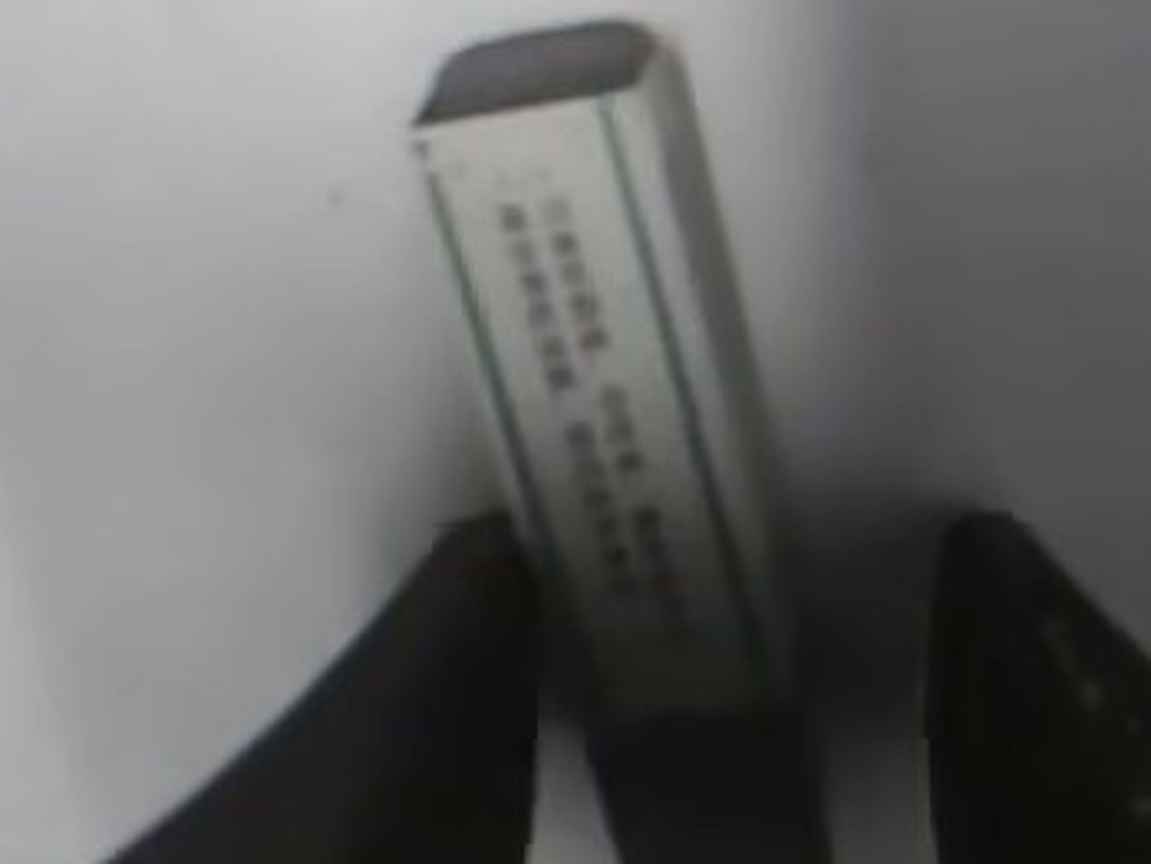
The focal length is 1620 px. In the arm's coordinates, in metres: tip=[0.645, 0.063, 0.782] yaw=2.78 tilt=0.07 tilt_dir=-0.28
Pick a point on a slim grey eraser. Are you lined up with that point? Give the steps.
Slim grey eraser: pixel (621, 433)
Where the gripper would land: (727, 630)
Error right in the picture ~ -0.007 m
Error up in the picture ~ 0.021 m
Picture right, in the arm's axes = (cos(yaw), sin(yaw)) = (cos(2.78), sin(2.78)) = (-0.935, 0.354)
Picture up, in the arm's axes = (-sin(yaw), cos(yaw)) = (-0.354, -0.935)
Move = error right * picture right + error up * picture up = -0.007 * (-0.935, 0.354) + 0.021 * (-0.354, -0.935) = (-0.001, -0.022) m
Goal = tip + move = (0.645, 0.063) + (-0.001, -0.022) = (0.644, 0.041) m
Length of the move = sqrt((-0.001)**2 + (-0.022)**2) = 0.022 m
Lined up (within 0.02 m)? 0.022 >= 0.02, so no
